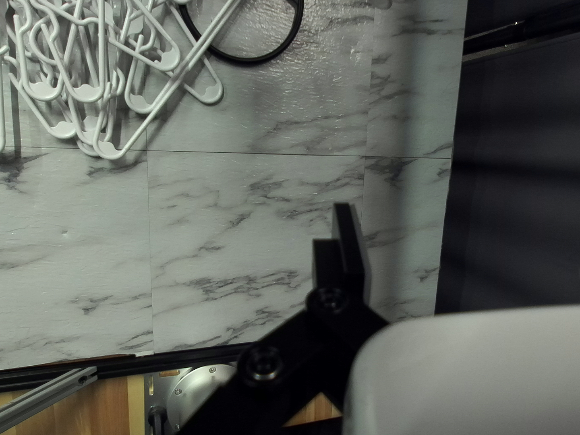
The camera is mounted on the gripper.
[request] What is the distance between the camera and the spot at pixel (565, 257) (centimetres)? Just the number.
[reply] 63.6
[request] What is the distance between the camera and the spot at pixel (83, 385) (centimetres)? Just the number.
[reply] 54.5
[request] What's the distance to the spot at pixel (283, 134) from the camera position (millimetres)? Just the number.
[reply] 598
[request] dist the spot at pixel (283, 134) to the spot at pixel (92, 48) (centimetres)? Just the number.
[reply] 25.4
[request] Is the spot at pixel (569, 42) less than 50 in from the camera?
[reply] Yes.
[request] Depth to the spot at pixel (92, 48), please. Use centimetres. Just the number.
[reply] 49.9
